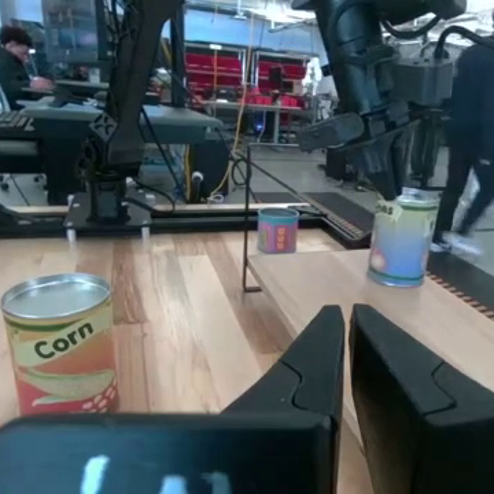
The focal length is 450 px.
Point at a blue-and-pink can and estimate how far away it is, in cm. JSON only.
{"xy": [404, 214], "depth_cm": 47.9}
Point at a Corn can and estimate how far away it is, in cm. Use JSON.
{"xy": [56, 308], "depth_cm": 30.2}
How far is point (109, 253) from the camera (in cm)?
66.0
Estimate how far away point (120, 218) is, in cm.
72.5
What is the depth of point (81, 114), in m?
1.105
